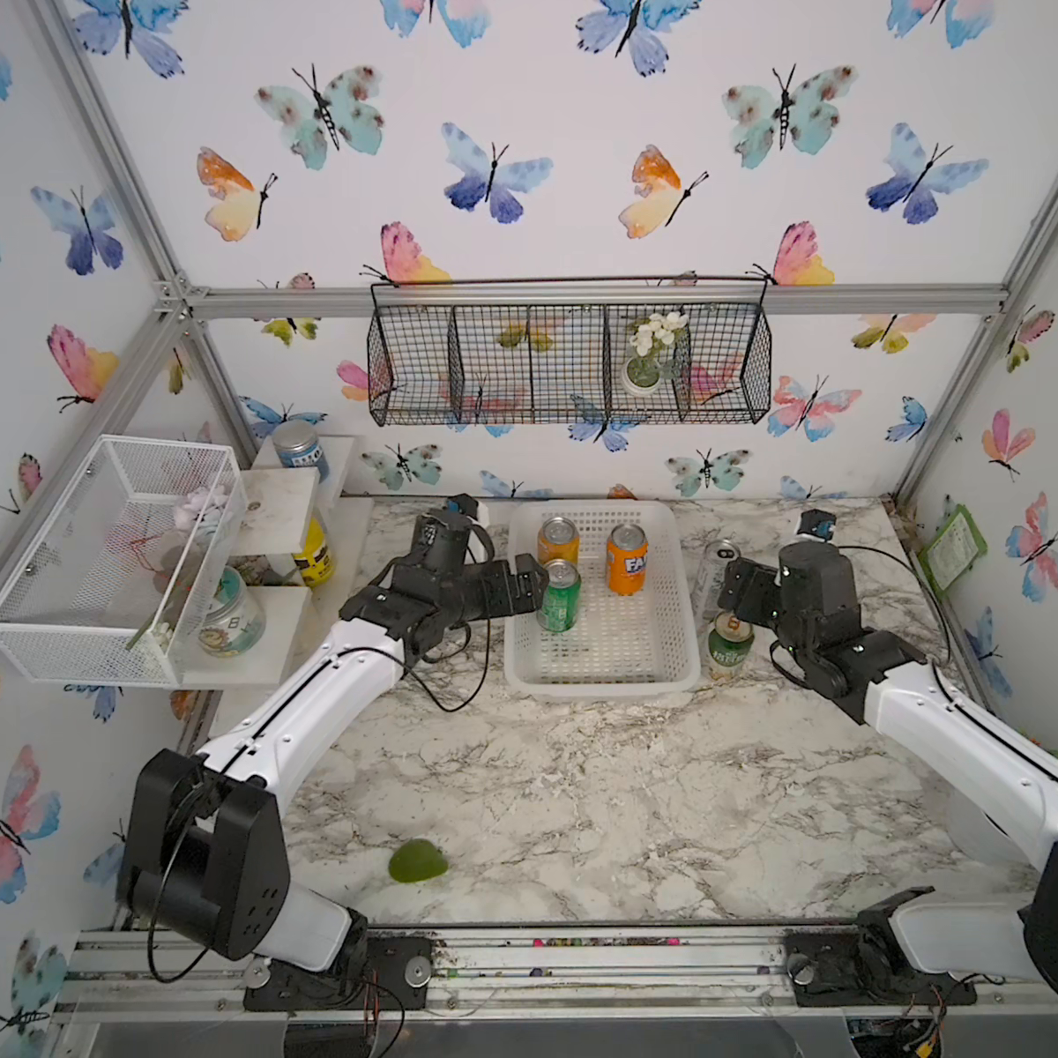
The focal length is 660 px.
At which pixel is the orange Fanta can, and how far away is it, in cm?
(627, 544), 101.6 cm
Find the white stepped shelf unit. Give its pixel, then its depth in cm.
(330, 498), 102.1 cm
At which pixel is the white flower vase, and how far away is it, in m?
(656, 341), 0.909 m
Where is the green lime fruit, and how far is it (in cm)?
(423, 856), 82.1 cm
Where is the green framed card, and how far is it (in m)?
(959, 542), 1.103 m
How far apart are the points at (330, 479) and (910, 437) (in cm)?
99.0
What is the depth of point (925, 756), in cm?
54.1
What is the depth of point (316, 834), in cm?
85.4
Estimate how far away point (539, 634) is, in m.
1.045
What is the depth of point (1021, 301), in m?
0.941
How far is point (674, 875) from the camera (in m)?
0.826
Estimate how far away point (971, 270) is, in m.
0.948
